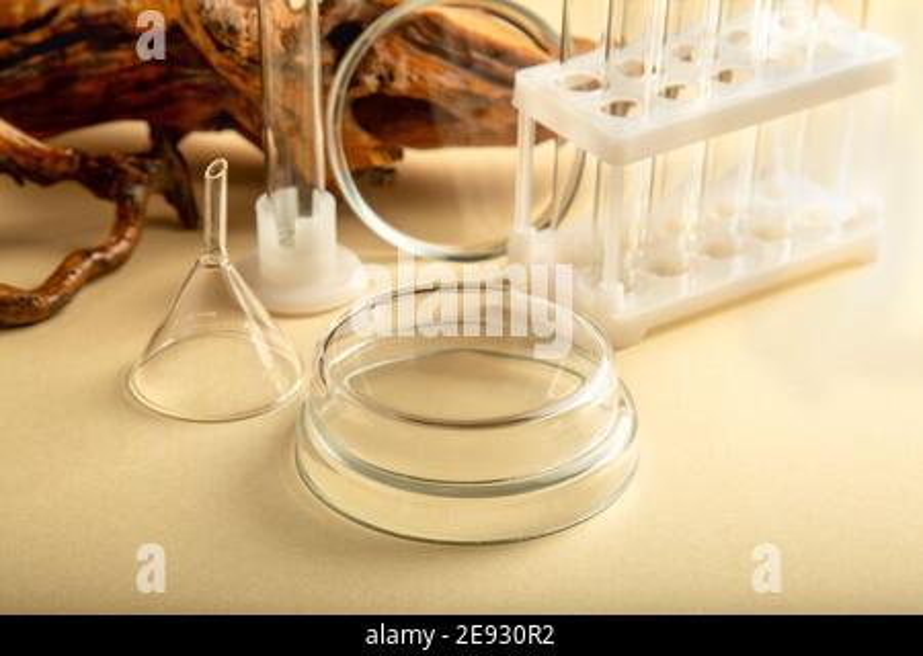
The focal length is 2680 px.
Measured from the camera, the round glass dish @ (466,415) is 812 mm away.
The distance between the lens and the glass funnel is 841 mm.
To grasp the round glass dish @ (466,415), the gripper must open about 98 mm.
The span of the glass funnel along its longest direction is 81 mm.
